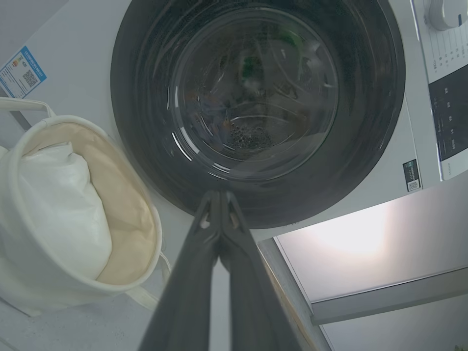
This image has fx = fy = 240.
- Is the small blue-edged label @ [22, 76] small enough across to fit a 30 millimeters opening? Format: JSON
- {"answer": false}
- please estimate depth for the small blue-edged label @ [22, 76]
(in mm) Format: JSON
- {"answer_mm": 478}
